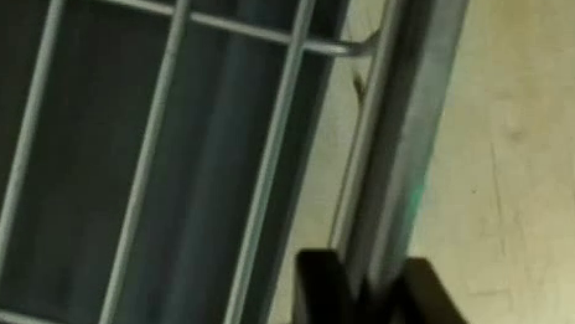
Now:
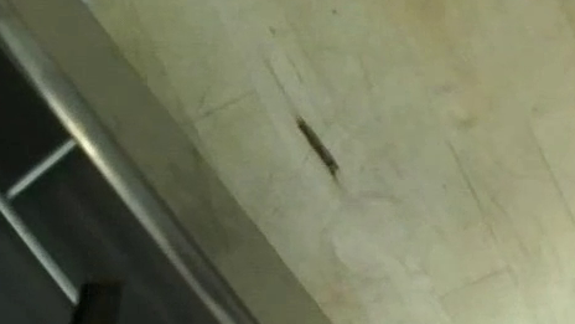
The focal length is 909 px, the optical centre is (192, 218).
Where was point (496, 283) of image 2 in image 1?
[492, 302]
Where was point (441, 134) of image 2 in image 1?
[487, 138]
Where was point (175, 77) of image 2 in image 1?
out of view
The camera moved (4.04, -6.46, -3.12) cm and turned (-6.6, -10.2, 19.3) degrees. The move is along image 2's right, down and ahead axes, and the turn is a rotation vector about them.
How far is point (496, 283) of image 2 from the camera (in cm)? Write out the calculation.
In image 1: (492, 302)
Lens distortion: small
Without the rotation = (492, 302) rotated by (6.6, 10.2, -19.3) degrees = (677, 60)
Disparity in y = 60 - 283 = -223 px
Pixels from centre = 60 - 218 = -158 px
Depth = (focal length * move down - pixels from centre * move ahead) / disparity = (909 * (-6.46) - (-158) * (-3.12)) / (-223) = (-5872.14 - 492.96) / (-223) = -6365.1 / (-223) = 28.5 cm
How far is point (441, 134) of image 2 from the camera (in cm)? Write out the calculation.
In image 1: (487, 138)
Lens distortion: small
Without the rotation = (487, 138) rotated by (6.6, 10.2, -19.3) degrees = (618, -110)
Disparity in y = -110 - 134 = -244 px
Pixels from centre = -110 - 218 = -328 px
Depth = (focal length * move down - pixels from centre * move ahead) / disparity = (909 * (-6.46) - (-328) * (-3.12)) / (-244) = (-5872.14 - 1023.36) / (-244) = -6895.5 / (-244) = 28.3 cm
